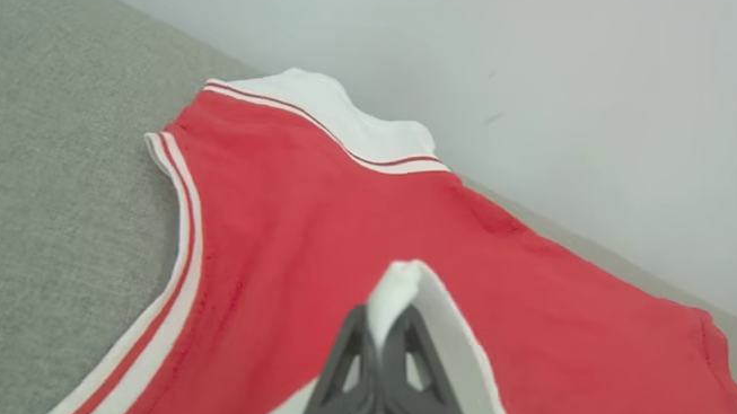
Q: What is the direct line distance between pixel column 220, row 178 and pixel column 328, row 235?
(A) 54 mm
(B) 107 mm
A: A
Q: Of the two, pixel column 242, row 9 and pixel column 477, row 305, which is closest to the camera?
(A) pixel column 242, row 9
(B) pixel column 477, row 305
A: B
Q: Range to pixel column 349, row 47?
(A) 239 mm
(B) 52 mm
(C) 111 mm
(D) 515 mm
A: D
